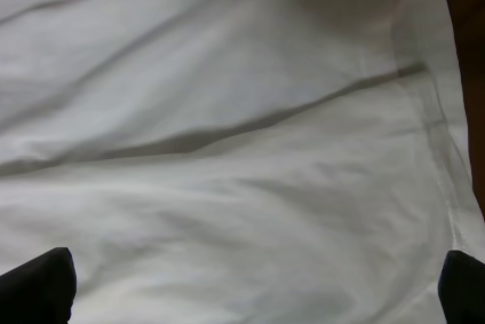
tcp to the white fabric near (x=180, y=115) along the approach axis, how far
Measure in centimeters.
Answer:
15.0 centimeters in the pointing direction.
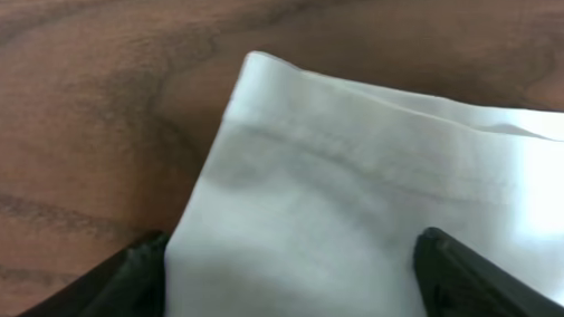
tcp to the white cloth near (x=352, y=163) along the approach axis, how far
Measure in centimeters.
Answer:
1.4 centimeters in the pointing direction.
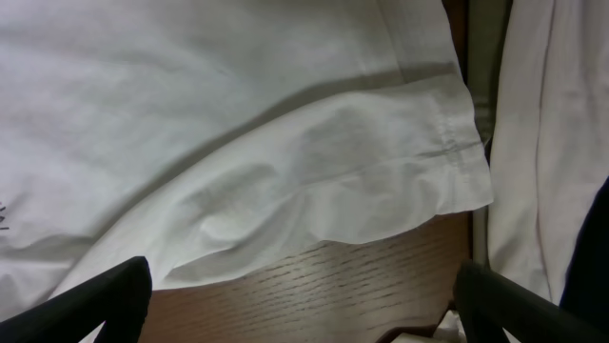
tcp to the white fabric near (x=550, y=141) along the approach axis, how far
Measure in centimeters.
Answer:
6.6 centimeters in the pointing direction.
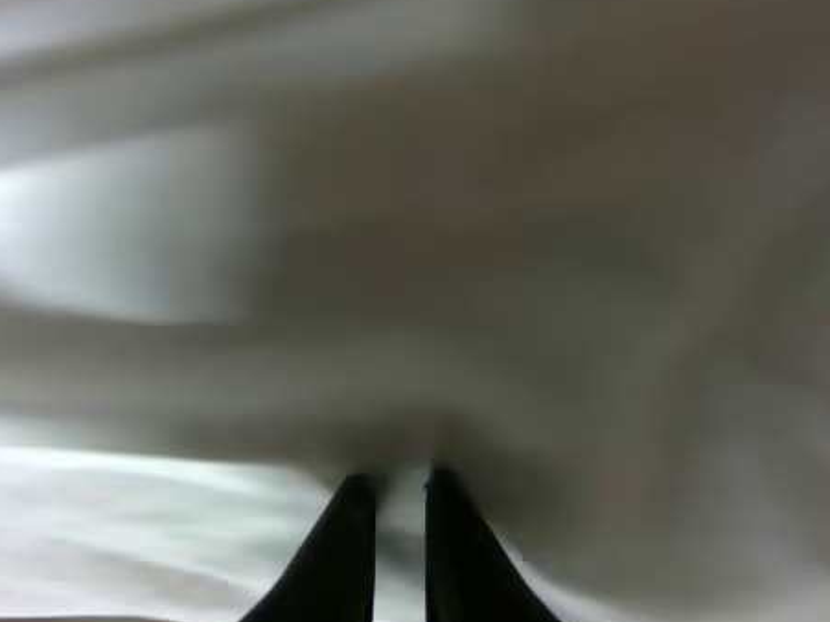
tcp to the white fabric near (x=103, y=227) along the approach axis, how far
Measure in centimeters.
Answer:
0.8 centimeters in the pointing direction.
